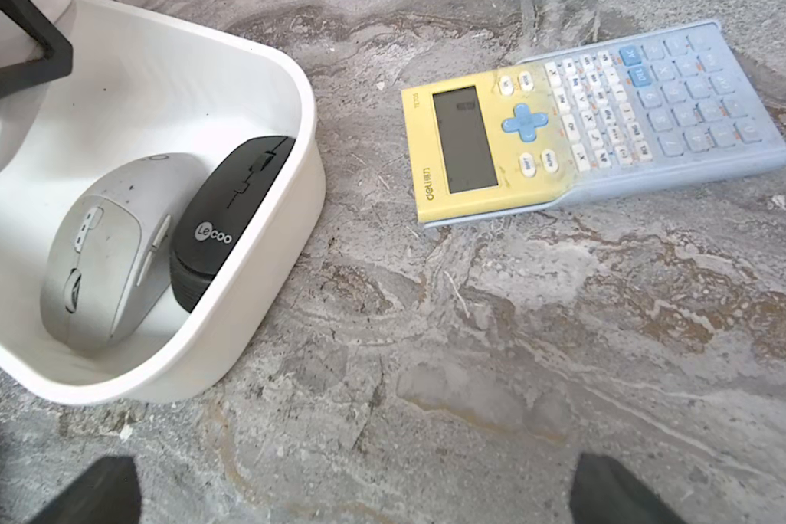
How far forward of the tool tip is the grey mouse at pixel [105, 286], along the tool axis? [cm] Ignoring sideways offset, the grey mouse at pixel [105, 286] is ahead of the fingertips along the gripper's axis by 13.8 centimeters.
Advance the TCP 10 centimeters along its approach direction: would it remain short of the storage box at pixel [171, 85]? Yep.
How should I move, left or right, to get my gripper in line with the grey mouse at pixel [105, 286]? To grasp the grey mouse at pixel [105, 286], the jaws have to slide left.
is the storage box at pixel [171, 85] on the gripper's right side Nope.
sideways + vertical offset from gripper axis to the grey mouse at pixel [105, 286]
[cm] The sideways and vertical offset from the gripper's axis to the grey mouse at pixel [105, 286] is 12.3 centimeters left and 6.1 centimeters down.
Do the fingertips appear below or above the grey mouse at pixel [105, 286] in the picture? The fingertips appear below the grey mouse at pixel [105, 286] in the picture.
